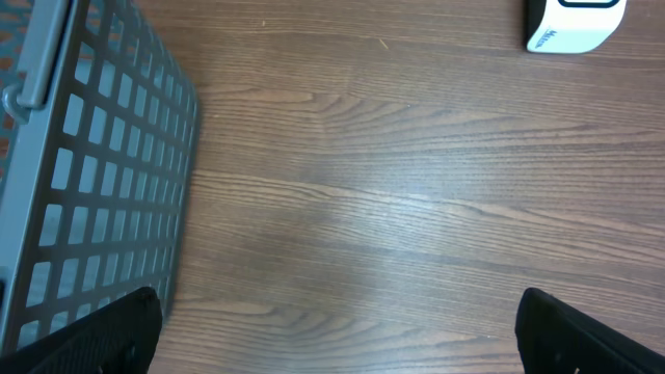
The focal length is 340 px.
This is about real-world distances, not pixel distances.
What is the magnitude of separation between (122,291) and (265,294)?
16.8 cm

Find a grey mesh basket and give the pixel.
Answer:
(94, 178)

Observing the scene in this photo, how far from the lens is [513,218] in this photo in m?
0.425

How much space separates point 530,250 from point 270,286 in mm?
330

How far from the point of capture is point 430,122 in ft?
1.464

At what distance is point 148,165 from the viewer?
0.326 m

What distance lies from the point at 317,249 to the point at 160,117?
0.234m

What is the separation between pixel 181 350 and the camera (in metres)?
0.426

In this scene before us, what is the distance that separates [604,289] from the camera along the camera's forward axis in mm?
409

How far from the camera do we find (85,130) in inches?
8.96

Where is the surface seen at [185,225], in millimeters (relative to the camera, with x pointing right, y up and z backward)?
(-196, -50, -445)

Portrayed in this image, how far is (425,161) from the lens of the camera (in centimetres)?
44.0

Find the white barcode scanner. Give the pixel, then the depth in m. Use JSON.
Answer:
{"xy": [575, 21], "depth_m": 0.394}

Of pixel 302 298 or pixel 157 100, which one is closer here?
pixel 157 100

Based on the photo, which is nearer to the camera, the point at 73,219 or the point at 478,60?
the point at 73,219

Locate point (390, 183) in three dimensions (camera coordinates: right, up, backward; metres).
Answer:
(0.073, 0.006, -0.438)

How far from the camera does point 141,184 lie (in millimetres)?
319

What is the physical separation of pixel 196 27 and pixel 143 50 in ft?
0.723
